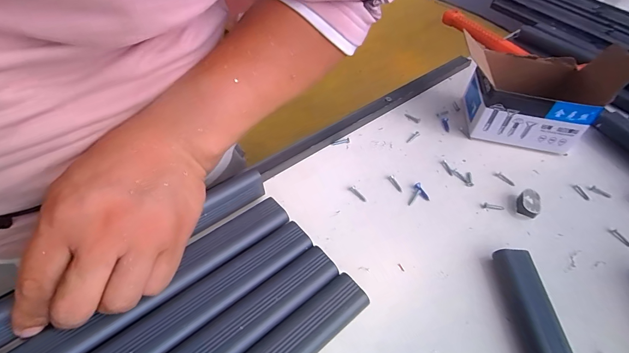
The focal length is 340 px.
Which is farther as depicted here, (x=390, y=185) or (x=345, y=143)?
(x=345, y=143)

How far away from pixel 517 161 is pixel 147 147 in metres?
0.35

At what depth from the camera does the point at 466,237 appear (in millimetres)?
287

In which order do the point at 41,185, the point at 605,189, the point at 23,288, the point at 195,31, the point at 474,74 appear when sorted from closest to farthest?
the point at 23,288, the point at 41,185, the point at 195,31, the point at 605,189, the point at 474,74

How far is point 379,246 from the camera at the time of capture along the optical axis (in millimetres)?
274

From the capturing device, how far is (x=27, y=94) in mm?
188

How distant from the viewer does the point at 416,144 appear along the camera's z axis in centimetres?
36.4

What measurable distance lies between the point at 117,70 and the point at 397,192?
24.2 centimetres

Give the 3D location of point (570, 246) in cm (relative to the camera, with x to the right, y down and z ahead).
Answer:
(22.0, 6.0, 28.4)

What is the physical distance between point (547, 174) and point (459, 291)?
18.3 centimetres

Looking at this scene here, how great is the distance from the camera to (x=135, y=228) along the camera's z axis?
0.643 feet

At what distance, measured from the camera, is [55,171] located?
22.4 centimetres

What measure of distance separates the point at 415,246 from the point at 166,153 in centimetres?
20.5

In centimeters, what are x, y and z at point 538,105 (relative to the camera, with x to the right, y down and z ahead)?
(22.3, -7.1, 32.8)

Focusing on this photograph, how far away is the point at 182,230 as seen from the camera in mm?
219

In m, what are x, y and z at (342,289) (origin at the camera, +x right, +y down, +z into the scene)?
(0.020, 0.080, 0.238)

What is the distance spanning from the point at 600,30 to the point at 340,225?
603 millimetres

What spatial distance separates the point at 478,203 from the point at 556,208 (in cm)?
7.5

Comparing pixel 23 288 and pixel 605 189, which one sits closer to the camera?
pixel 23 288

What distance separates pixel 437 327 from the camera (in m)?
0.24

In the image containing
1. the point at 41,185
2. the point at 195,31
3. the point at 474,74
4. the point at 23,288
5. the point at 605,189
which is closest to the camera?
the point at 23,288

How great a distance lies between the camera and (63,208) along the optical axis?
0.604 ft

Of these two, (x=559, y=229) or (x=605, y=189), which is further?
(x=605, y=189)
